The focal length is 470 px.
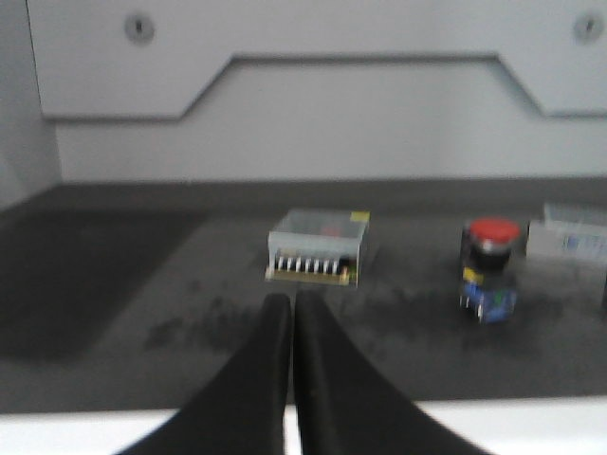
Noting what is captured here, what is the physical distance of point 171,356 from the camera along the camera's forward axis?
0.35 metres

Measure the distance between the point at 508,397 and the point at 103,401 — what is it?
274 millimetres

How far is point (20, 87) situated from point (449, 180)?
819 millimetres

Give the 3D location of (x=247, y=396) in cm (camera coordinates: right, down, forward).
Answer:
(-0.7, 2.9, 7.3)

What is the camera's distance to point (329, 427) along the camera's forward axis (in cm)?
6.5

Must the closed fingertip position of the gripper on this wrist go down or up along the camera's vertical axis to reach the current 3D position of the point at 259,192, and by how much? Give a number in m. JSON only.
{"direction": "up", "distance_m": 0.057}

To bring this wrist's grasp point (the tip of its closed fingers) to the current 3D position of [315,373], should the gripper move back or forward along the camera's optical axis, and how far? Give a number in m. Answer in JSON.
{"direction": "back", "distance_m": 0.039}

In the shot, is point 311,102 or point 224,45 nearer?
point 224,45

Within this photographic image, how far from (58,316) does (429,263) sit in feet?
1.29

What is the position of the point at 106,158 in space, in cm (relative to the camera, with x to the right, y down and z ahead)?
(-37.8, -9.8, 95.2)

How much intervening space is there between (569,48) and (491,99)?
16.2 centimetres

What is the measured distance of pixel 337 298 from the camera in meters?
0.47

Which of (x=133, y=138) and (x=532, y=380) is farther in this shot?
(x=133, y=138)

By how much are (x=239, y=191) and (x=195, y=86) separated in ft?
0.71

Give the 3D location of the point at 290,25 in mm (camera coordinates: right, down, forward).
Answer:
(-5, -338, 874)

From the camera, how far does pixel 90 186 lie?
36.42 inches

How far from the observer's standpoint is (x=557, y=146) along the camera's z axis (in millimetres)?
993

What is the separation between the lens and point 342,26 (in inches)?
34.58

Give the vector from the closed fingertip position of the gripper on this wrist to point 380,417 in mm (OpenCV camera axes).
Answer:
(12, 0, -53)

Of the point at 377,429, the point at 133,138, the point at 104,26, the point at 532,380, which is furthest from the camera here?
the point at 133,138

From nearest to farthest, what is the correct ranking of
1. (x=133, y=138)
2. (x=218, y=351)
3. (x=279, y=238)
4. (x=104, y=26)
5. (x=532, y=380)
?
1. (x=532, y=380)
2. (x=218, y=351)
3. (x=279, y=238)
4. (x=104, y=26)
5. (x=133, y=138)

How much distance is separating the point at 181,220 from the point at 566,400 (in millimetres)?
528

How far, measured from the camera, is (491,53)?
2.968 ft

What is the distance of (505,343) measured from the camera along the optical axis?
0.39 meters

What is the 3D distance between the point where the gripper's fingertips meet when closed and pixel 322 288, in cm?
37.4

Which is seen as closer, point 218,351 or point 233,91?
point 218,351

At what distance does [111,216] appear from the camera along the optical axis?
718mm
